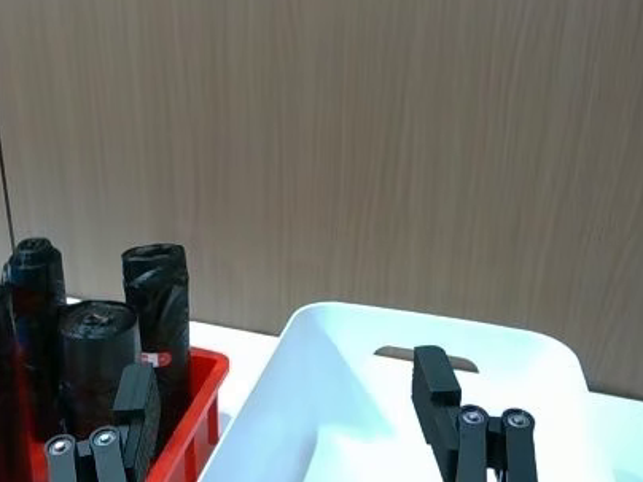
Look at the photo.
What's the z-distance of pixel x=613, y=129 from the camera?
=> about 20.0 inches
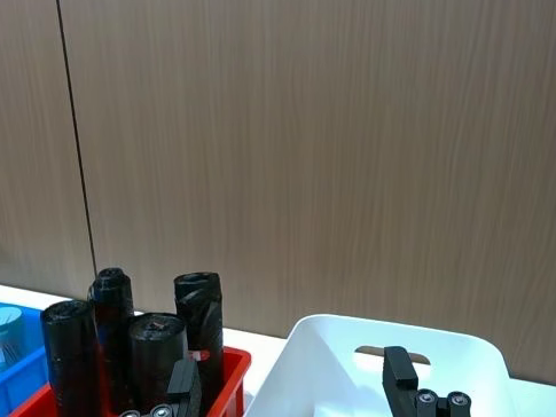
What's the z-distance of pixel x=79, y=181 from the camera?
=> about 27.4 inches
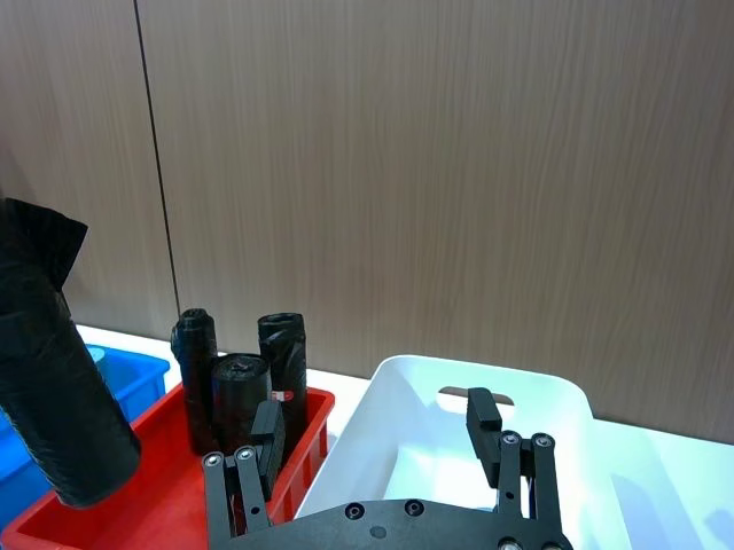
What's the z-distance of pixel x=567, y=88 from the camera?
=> about 18.3 inches
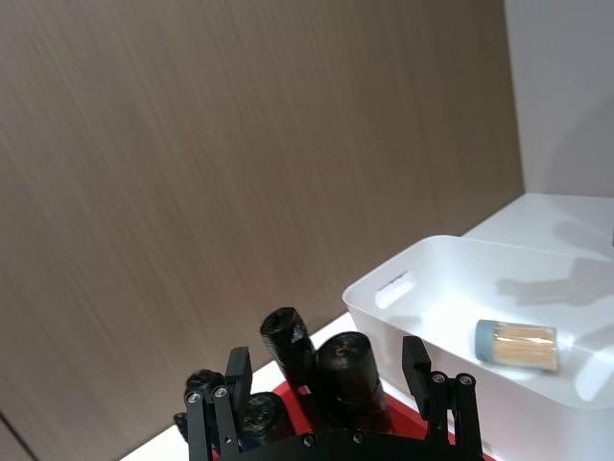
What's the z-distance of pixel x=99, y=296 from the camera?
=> about 18.3 inches
